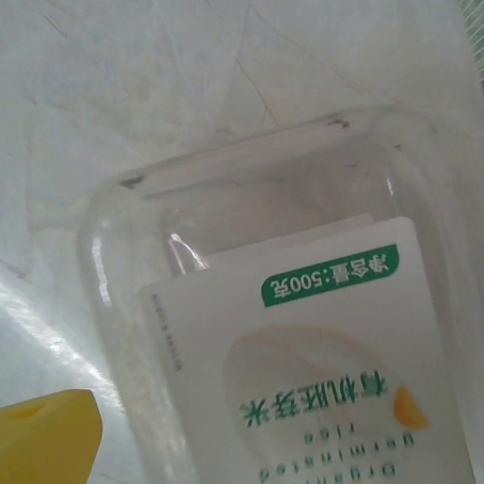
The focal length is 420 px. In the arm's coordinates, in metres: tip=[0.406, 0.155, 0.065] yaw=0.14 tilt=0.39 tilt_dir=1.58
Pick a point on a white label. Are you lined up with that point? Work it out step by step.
White label: at (305, 348)
Where the gripper would land: (306, 411)
Offset right in the picture ~ 0.000 m
Offset up in the picture ~ 0.015 m
Picture right, in the arm's axes = (cos(yaw), sin(yaw)) = (cos(0.14), sin(0.14)) = (0.990, 0.140)
Picture up, in the arm's axes = (-sin(yaw), cos(yaw)) = (-0.140, 0.990)
Move = offset right * picture right + offset up * picture up = 0.000 * (0.990, 0.140) + 0.015 * (-0.140, 0.990) = (-0.002, 0.015) m
Goal = tip + move = (0.406, 0.155) + (-0.002, 0.015) = (0.404, 0.170) m
Length of the move = sqrt((-0.002)**2 + 0.015**2) = 0.015 m
Lined up (within 0.02 m)? 0.015 < 0.02, so yes
